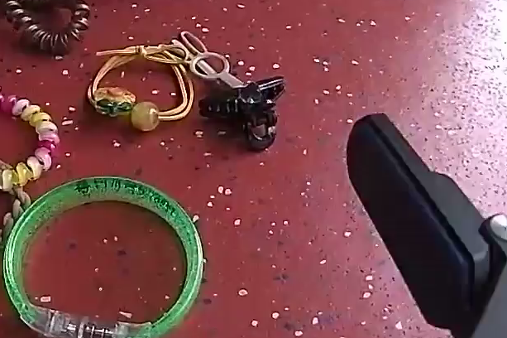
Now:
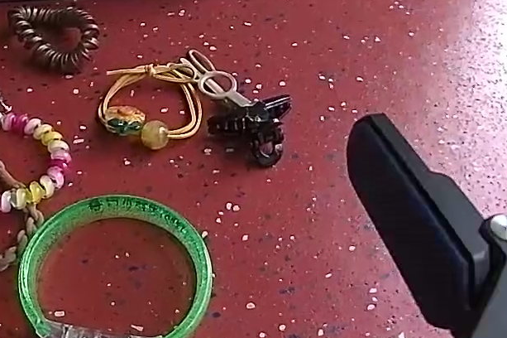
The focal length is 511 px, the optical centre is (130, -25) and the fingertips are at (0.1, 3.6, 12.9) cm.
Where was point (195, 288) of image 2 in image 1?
[185, 274]
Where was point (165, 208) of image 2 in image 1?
[154, 191]
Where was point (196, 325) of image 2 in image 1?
[186, 312]
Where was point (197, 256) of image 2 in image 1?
[187, 240]
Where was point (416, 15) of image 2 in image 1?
[412, 0]
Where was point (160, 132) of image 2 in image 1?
[150, 114]
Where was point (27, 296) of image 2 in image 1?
[13, 280]
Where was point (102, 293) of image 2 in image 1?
[89, 278]
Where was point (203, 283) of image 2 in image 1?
[193, 269]
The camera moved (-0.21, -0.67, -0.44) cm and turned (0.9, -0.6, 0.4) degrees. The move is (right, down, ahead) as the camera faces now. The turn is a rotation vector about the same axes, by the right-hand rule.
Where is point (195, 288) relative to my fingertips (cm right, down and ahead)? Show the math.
Same point in image 1: (185, 274)
Lens distortion: too large to triangulate
Depth ≈ 17.3 cm
Right of the camera ≈ 2.6 cm
Down from the camera ≈ 12.4 cm
From the fingertips = (right, down, depth) - fingertips = (2.6, 12.4, 17.3) - (0.1, 3.6, 12.9) = (2.5, 8.8, 4.4) cm
Between the fingers? no
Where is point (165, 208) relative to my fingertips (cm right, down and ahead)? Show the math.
Same point in image 1: (154, 191)
Lens distortion: too large to triangulate
Depth ≈ 19.2 cm
Right of the camera ≈ 1.4 cm
Down from the camera ≈ 9.5 cm
From the fingertips = (right, down, depth) - fingertips = (1.4, 9.5, 19.2) - (0.1, 3.6, 12.9) = (1.3, 5.9, 6.3) cm
Between the fingers? no
